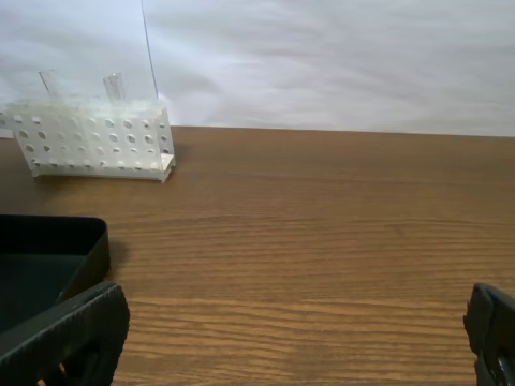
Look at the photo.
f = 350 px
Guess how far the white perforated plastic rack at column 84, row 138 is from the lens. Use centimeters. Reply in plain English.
Seen from the camera, the white perforated plastic rack at column 84, row 138 lies at a depth of 43.2 centimeters.
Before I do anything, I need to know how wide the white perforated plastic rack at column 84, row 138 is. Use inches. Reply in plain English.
A gripper closing on the white perforated plastic rack at column 84, row 138 needs an opening of about 3.7 inches.
